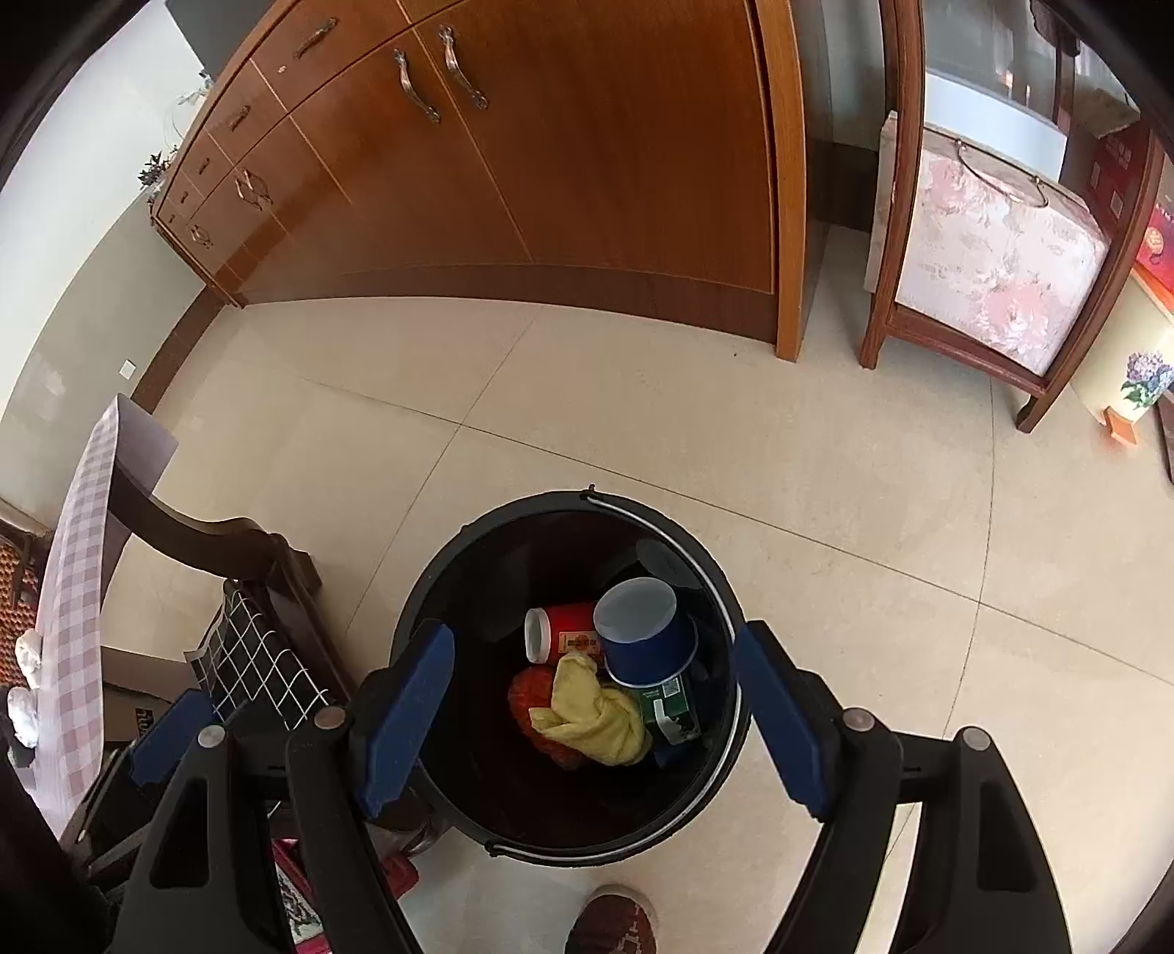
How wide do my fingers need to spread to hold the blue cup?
roughly 7.1 cm
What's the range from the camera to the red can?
roughly 38.4 cm
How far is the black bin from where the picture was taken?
roughly 35.0 cm
